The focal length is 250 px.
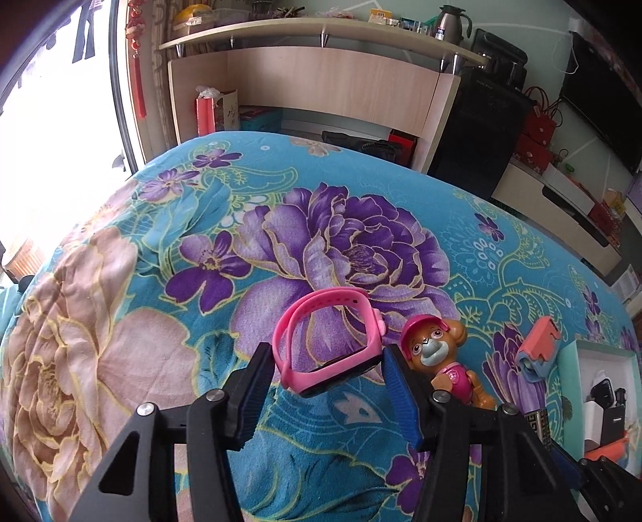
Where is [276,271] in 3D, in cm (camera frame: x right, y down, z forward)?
(-3.7, -0.9, 18.4)

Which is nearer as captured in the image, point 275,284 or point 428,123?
point 275,284

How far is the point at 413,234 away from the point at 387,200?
55 mm

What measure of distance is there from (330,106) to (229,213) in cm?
126.6

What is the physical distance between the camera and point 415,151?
44.54 inches

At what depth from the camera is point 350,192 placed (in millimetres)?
260

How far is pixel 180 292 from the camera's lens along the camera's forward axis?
0.518 ft

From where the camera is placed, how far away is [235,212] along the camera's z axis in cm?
21.5

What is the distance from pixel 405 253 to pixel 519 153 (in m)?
1.40

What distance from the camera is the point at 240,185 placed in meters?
0.24

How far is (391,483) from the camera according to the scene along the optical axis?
4.08 inches

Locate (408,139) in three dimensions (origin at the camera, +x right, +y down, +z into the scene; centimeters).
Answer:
(45.7, -79.5, 113.7)

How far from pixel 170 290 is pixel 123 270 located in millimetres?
53

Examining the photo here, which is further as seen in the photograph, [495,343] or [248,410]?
[495,343]

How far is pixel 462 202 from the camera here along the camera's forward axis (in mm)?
278

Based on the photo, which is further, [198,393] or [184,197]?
[184,197]

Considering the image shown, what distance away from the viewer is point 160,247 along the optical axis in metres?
0.17

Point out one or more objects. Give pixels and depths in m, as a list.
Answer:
- pink watch [325,345]: 0.155 m
